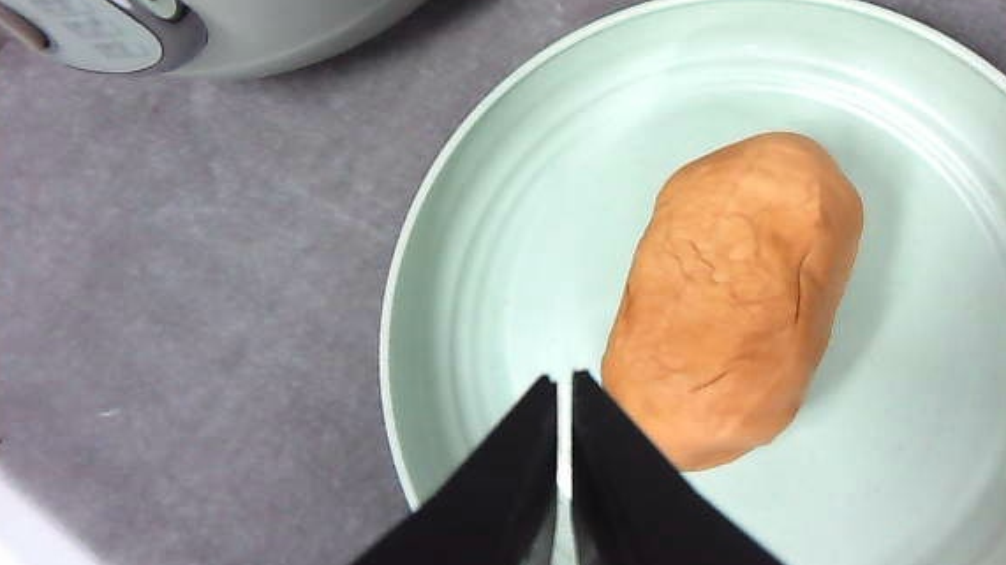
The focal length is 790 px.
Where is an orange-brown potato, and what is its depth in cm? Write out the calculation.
Position in the image: (747, 247)
Edge pixels: (632, 267), (830, 330)
Size in pixels = sqrt((830 - 632)^2 + (330 - 267)^2) = 208 px
Actual size ≈ 5.0 cm
Depth = focal length * actual size / size in pixels = 790 * 5.0 / 208 = 19.0 cm
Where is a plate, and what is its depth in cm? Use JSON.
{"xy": [936, 483], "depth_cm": 21.1}
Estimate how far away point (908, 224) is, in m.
0.23
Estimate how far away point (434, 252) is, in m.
0.25
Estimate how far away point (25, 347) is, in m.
0.31
